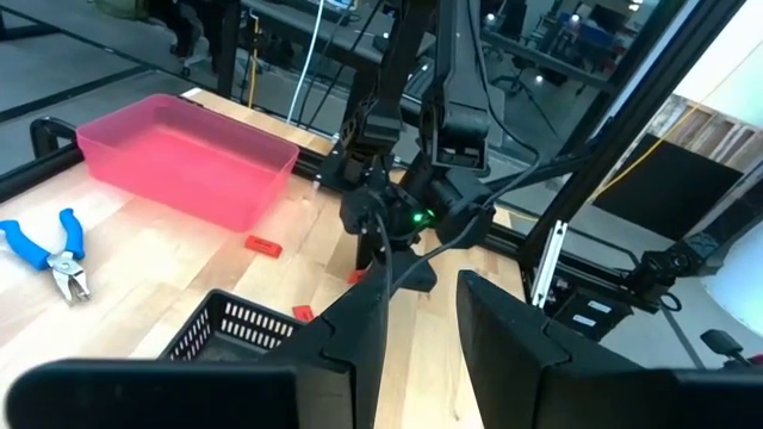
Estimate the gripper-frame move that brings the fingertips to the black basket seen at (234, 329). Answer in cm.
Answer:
left: 17.6 centimetres; down: 20.3 centimetres; forward: 25.7 centimetres
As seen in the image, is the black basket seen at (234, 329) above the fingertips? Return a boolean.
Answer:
false
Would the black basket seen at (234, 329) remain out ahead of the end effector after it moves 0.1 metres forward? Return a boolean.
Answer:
true
